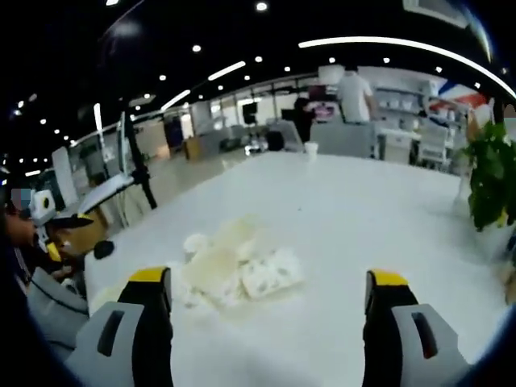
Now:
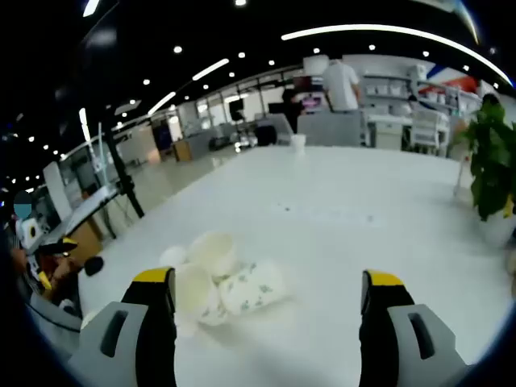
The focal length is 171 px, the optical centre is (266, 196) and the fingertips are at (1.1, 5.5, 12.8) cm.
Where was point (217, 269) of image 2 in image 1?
[239, 254]
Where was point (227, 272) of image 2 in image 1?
[247, 258]
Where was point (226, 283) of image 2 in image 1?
[247, 266]
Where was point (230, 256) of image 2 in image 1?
[247, 246]
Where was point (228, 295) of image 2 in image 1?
[247, 278]
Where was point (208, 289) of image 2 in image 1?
[231, 269]
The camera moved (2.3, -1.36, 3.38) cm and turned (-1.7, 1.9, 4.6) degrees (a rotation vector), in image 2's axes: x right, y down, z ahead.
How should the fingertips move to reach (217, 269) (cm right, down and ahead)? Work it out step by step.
Same point in image 1: (239, 254)
Lens distortion: too large to triangulate
Estimated depth ≈ 19.0 cm
Right of the camera ≈ -6.0 cm
Down from the camera ≈ 9.0 cm
From the fingertips = (right, down, depth) - fingertips = (-6.0, 9.0, 19.0) - (1.1, 5.5, 12.8) = (-7.1, 3.5, 6.2) cm
Would the fingertips close on that exact spot? no
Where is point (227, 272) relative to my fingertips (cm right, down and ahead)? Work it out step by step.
Same point in image 1: (247, 258)
Lens distortion: too large to triangulate
Estimated depth ≈ 20.8 cm
Right of the camera ≈ -5.1 cm
Down from the camera ≈ 10.3 cm
From the fingertips = (right, down, depth) - fingertips = (-5.1, 10.3, 20.8) - (1.1, 5.5, 12.8) = (-6.2, 4.8, 8.0) cm
Would the fingertips close on that exact spot? no
